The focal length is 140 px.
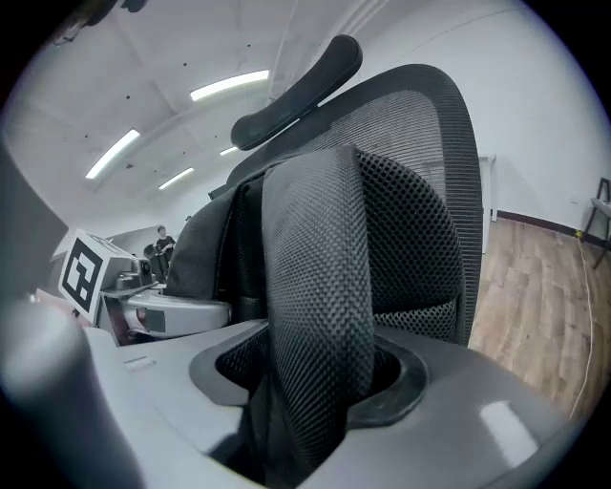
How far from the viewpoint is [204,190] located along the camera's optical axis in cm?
437.9

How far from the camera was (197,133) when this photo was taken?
2.710 meters

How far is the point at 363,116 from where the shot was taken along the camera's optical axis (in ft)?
0.555

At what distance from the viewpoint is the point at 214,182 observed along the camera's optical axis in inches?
173.28

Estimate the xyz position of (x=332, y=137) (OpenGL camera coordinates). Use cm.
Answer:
(4.7, 18.5, -20.7)

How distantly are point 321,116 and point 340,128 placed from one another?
0.054 m

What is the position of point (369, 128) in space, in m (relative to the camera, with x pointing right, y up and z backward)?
(0.097, 0.176, -0.168)

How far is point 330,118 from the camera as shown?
0.662ft

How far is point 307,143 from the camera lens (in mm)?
237

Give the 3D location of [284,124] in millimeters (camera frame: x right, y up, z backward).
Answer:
(-42, 257, -249)

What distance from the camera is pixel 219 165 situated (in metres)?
4.235

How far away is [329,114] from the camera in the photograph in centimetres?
20.1

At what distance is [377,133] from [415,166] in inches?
3.01

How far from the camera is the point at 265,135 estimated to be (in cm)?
27.4
